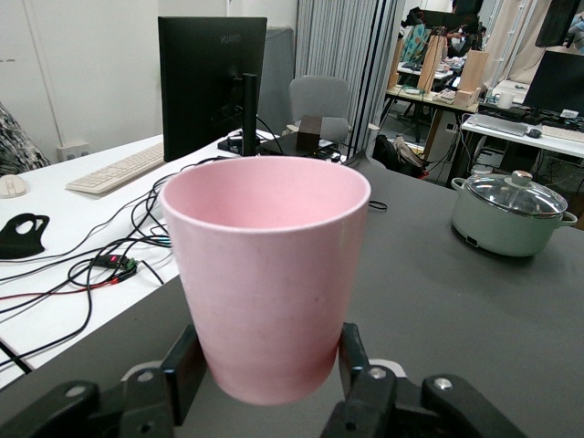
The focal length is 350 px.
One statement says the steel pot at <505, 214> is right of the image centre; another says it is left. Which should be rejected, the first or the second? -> The second.
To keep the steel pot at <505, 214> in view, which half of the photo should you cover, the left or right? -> Left.
